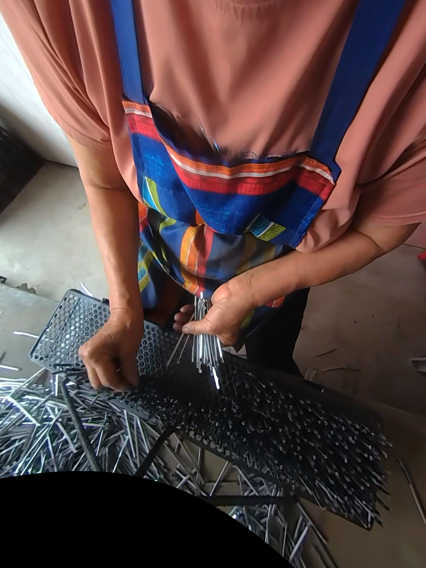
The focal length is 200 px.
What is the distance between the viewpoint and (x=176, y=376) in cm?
34.3

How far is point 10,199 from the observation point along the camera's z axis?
1.209 metres

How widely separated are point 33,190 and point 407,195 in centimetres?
177.3

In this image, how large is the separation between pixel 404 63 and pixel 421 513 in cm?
62.3

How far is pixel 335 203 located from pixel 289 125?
0.256ft

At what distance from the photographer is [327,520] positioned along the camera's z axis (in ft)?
1.116

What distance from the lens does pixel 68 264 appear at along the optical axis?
1.095 m

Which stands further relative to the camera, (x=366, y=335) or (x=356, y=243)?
(x=366, y=335)

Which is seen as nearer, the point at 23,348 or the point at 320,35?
the point at 320,35

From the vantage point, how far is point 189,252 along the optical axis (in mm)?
307

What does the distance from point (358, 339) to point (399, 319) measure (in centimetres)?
22.8

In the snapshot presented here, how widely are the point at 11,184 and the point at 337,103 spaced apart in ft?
5.699

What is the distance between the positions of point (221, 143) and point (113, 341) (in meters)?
0.262

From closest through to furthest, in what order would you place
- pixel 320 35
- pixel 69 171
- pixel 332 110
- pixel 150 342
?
pixel 320 35 < pixel 332 110 < pixel 150 342 < pixel 69 171

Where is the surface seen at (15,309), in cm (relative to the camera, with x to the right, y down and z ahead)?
(-48.5, 6.3, 47.9)

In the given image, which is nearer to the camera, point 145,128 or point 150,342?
point 145,128

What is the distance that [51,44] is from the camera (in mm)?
144

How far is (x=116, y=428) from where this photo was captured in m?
0.390

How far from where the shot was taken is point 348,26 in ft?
0.330

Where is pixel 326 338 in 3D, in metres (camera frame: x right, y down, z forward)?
(0.523, 0.253, 0.898)

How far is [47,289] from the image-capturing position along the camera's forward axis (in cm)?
105.4

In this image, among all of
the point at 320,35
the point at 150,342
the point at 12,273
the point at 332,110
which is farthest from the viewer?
the point at 12,273

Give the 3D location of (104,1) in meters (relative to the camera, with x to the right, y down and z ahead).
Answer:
(-0.069, -0.178, 0.123)
